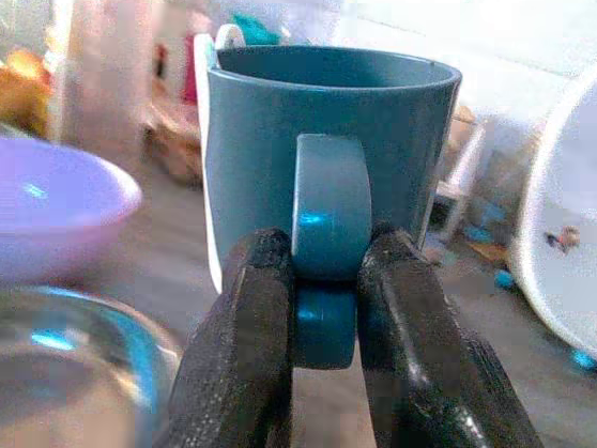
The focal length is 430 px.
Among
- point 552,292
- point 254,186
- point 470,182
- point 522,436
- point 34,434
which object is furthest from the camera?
point 470,182

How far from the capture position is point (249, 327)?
2.49 inches

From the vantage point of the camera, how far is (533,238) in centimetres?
37.6

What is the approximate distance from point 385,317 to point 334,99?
58 millimetres

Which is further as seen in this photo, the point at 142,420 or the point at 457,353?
the point at 142,420

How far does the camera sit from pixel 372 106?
110 mm

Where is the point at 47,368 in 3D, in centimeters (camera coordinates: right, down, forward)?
(-11.1, 6.4, 19.0)

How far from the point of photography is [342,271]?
0.281 ft

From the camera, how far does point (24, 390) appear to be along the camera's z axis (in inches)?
7.02

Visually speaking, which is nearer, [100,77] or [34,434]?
[34,434]

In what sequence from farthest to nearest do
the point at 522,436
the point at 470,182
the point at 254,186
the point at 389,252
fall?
the point at 470,182 > the point at 254,186 > the point at 389,252 > the point at 522,436

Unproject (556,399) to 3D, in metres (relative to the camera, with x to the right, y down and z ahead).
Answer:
(0.160, 0.109, 0.272)

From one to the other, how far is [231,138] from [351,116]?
32 mm

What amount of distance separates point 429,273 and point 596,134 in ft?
1.307

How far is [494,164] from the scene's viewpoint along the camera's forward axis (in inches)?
23.21

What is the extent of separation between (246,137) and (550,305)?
319 mm

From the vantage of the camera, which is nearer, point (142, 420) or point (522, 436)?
point (522, 436)

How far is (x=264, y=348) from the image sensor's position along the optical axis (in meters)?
0.061

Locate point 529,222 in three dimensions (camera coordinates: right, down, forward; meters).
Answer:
(0.199, -0.001, 0.378)

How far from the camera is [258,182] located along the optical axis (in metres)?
0.114

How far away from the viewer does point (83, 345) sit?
0.203 m

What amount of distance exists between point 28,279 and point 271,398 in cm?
20.7

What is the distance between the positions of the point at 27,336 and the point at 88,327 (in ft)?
0.085
